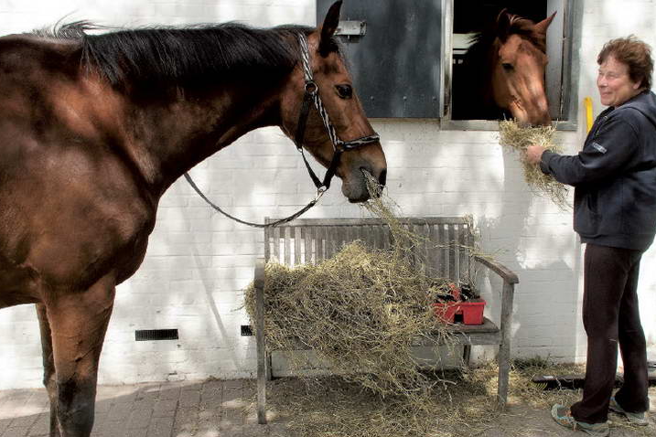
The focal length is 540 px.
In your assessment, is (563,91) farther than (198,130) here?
Yes

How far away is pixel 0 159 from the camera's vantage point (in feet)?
6.52

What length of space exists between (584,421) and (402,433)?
1.08 meters

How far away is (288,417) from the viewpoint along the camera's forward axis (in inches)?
131

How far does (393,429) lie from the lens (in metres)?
3.05

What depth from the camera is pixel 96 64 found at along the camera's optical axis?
88.6 inches

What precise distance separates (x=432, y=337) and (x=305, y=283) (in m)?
0.82

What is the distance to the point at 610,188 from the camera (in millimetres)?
2981

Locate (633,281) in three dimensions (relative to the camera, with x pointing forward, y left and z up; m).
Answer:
(3.20, -1.78, -0.37)

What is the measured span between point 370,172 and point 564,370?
8.59 ft

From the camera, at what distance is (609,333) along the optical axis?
306cm

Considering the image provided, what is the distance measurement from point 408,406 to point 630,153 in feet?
6.17

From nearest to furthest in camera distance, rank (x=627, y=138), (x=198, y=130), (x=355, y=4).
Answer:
(x=198, y=130), (x=627, y=138), (x=355, y=4)

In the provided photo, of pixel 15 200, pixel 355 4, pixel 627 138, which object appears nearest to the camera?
pixel 15 200

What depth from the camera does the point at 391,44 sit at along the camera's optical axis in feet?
12.7

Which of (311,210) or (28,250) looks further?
(311,210)

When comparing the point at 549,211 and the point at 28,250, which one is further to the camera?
the point at 549,211

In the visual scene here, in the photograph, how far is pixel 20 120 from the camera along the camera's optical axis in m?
2.05

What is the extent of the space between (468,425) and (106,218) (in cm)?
239

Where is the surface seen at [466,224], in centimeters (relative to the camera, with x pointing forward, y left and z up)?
(398, -101, -4)

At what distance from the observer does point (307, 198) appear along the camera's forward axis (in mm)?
3925

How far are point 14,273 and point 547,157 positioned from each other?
277 centimetres

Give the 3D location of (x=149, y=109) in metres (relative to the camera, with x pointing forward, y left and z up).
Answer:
(2.32, 0.77, 0.47)
